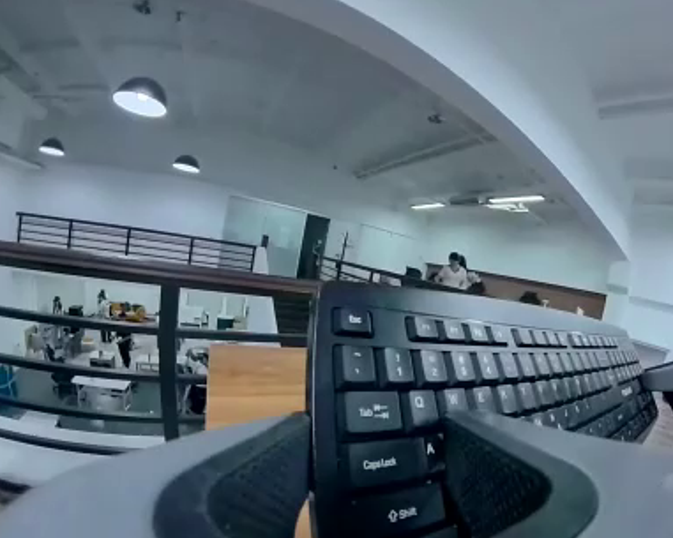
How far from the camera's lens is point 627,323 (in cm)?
290.6

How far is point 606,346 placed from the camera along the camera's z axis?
5.00 inches

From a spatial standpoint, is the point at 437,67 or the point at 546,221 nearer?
the point at 437,67

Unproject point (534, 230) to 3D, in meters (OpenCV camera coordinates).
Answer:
(4.187, -0.903, 4.749)

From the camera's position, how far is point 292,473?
0.244 ft

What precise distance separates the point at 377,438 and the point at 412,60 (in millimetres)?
1572

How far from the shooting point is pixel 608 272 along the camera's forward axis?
343.8 centimetres

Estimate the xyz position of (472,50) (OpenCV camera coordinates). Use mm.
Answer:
(736, -1307, 1192)

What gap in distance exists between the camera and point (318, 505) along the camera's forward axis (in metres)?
0.073

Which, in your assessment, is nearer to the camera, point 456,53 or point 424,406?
point 424,406

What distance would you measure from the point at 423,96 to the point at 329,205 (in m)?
3.753

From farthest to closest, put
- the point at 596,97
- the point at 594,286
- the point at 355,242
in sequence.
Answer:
the point at 355,242 → the point at 594,286 → the point at 596,97

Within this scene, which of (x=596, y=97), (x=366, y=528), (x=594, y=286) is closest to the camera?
(x=366, y=528)

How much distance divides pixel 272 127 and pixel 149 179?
109.34 inches

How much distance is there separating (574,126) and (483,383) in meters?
3.211

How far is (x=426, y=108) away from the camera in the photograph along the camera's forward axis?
3436 millimetres

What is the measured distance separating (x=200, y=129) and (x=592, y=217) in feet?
22.226

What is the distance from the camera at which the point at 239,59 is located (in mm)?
3213

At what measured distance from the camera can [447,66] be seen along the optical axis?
1100 millimetres

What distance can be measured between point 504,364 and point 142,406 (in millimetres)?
4289

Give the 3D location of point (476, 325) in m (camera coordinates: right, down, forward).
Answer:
(0.065, 0.027, 0.113)

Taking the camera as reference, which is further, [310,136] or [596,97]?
[310,136]

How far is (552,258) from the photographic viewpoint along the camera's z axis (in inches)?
172.23
